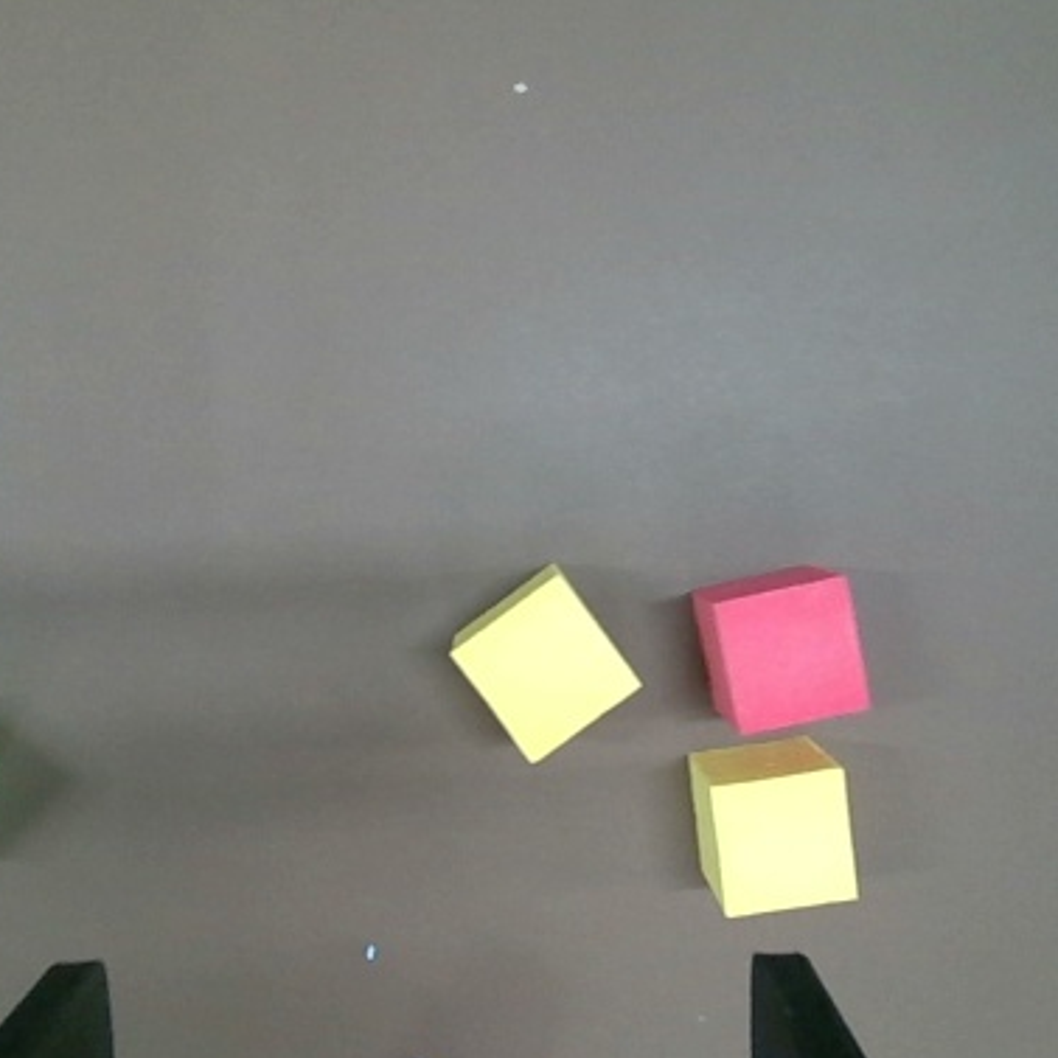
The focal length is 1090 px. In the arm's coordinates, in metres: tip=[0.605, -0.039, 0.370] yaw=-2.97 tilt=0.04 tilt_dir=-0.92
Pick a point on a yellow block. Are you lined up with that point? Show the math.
Yellow block: at (537, 658)
Where the gripper would land: (484, 657)
Error right in the image ≈ 0.023 m
Error up in the image ≈ 0.000 m
Image right, in the arm's axes = (cos(yaw), sin(yaw)) = (cos(-2.97), sin(-2.97)) = (-0.985, -0.171)
Image up, in the arm's axes = (-sin(yaw), cos(yaw)) = (0.171, -0.985)
Move = error right * image right + error up * image up = 0.023 * (-0.985, -0.171) + 0.000 * (0.171, -0.985) = (-0.023, -0.004) m
New position = tip + move = (0.605, -0.039) + (-0.023, -0.004) = (0.582, -0.043) m
Length of the move = sqrt((-0.023)^2 + (-0.004)^2) = 0.023 m
Lined up (within 0.02 m)? 0.023 >= 0.02, so no
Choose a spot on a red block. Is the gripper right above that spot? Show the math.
Red block: at (781, 632)
Where the gripper would land: (484, 657)
Error right in the image ≈ 0.130 m
Error up in the image ≈ 0.009 m
Image right, in the arm's axes = (cos(yaw), sin(yaw)) = (cos(-2.97), sin(-2.97)) = (-0.985, -0.171)
Image up, in the arm's axes = (-sin(yaw), cos(yaw)) = (0.171, -0.985)
Move = error right * image right + error up * image up = 0.130 * (-0.985, -0.171) + 0.009 * (0.171, -0.985) = (-0.127, -0.031) m
New position = tip + move = (0.605, -0.039) + (-0.127, -0.031) = (0.478, -0.070) m
Length of the move = sqrt((-0.127)^2 + (-0.031)^2) = 0.131 m
Lined up (within 0.02 m)? 0.131 >= 0.02, so no
